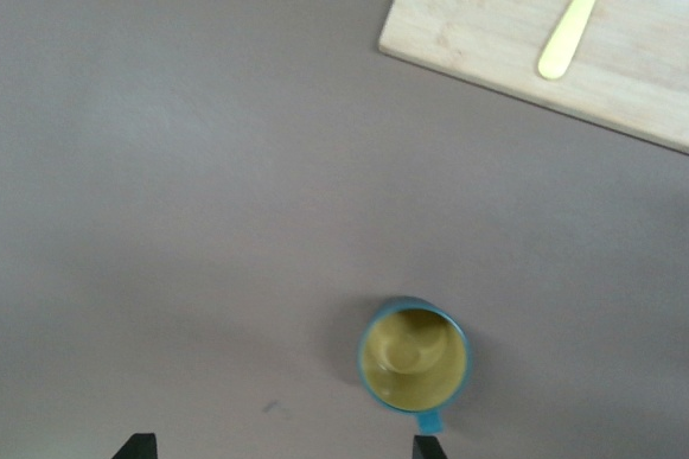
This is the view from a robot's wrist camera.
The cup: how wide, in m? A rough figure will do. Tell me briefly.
About 0.10 meters, judging by the image.
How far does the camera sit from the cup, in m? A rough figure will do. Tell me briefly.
Roughly 0.43 meters.
